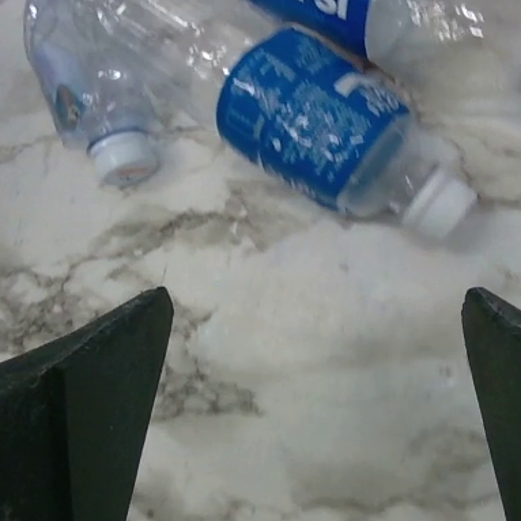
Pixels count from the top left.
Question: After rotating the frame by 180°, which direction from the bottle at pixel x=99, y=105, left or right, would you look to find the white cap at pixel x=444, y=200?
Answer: Left

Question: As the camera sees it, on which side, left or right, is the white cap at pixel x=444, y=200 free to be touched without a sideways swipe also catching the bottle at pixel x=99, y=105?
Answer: Right

